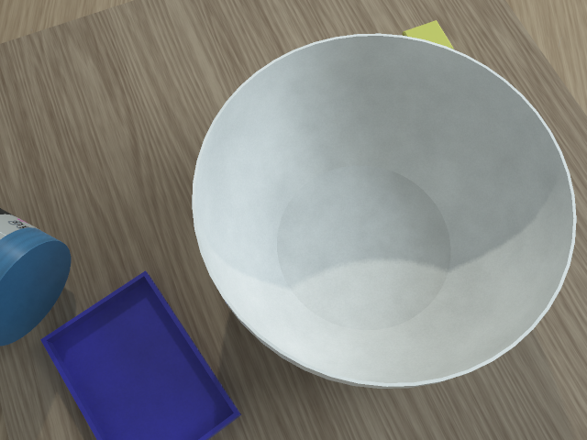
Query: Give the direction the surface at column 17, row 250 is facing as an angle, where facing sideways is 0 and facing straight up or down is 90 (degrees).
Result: 62
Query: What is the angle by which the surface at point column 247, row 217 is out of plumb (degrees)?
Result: 40
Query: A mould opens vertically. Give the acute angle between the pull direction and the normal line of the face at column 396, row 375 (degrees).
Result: 66
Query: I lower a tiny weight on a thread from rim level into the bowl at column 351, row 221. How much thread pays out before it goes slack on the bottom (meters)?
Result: 0.075
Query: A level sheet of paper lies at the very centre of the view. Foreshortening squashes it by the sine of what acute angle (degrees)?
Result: 69
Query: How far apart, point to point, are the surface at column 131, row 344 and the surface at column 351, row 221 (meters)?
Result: 0.139
